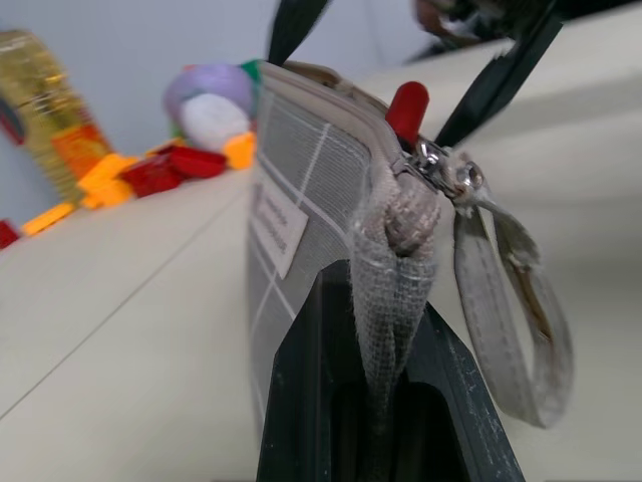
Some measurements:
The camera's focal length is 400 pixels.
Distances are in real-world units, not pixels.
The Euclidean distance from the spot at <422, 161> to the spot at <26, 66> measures 0.578 metres.
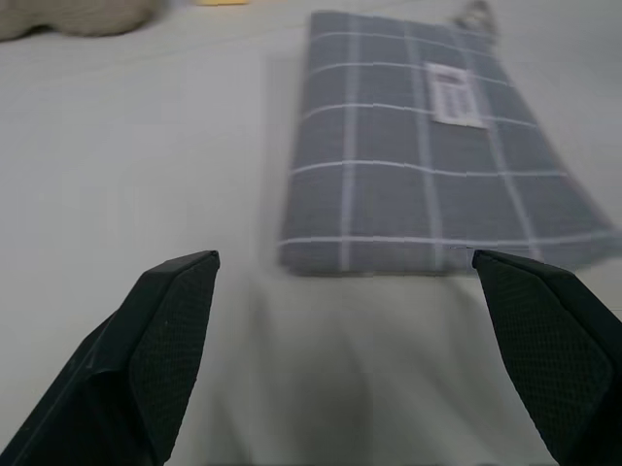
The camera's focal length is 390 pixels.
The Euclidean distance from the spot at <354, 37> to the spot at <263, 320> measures 0.182 metres.
